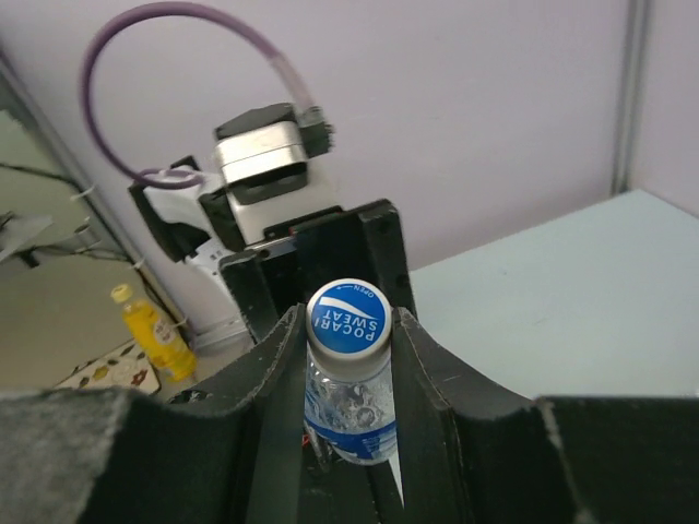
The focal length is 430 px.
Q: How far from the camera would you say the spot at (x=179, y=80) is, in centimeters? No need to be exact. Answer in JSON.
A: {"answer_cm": 67}
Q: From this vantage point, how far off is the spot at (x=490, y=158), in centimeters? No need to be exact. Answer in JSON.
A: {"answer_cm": 88}
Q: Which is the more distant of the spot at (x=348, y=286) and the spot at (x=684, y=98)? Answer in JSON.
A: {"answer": "spot at (x=684, y=98)"}
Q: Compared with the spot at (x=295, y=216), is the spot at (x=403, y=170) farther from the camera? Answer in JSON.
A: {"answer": true}
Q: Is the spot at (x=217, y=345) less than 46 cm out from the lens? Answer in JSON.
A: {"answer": false}
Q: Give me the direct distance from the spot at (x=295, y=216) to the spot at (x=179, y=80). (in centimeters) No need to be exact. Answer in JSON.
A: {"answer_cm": 55}
